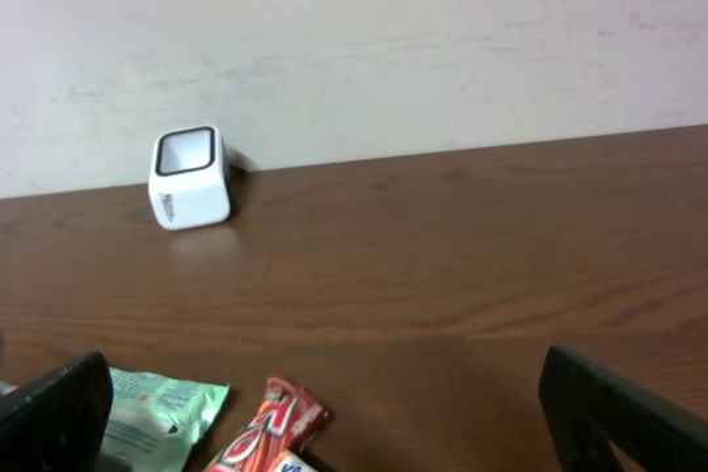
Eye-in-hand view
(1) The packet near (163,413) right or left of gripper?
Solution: left
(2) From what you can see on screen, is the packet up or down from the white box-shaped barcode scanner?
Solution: down
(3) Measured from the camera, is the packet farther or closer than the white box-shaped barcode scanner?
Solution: closer
